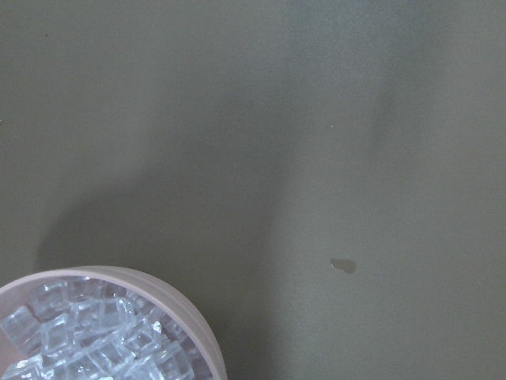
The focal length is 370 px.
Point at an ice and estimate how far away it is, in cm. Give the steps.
Pixel: (20, 326)
Opposite edges: (11, 314), (39, 349)
Apparent size = √((39 - 11)² + (349 - 314)²) = 45 px
Actual size ≈ 3.4 cm
Distance = focal length × actual size / apparent size = 370 × 3.4 / 45 = 28.0 cm
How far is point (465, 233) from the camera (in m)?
0.300
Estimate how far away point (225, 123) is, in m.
0.313
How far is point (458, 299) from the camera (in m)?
0.304
